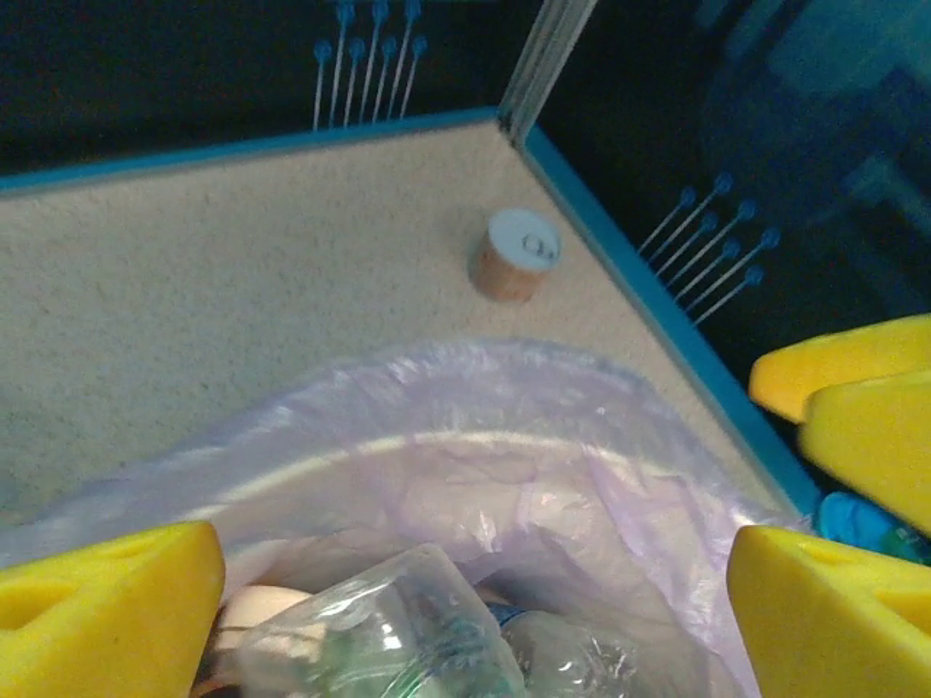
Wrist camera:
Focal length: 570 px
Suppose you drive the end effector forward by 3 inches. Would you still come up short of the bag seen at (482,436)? No.
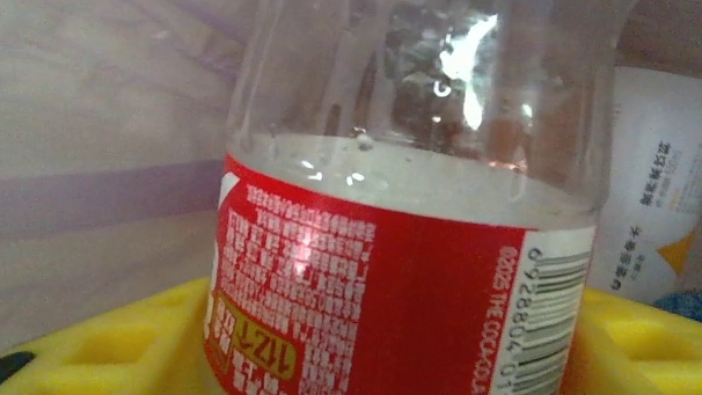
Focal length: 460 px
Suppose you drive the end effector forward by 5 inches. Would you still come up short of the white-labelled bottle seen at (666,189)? No.
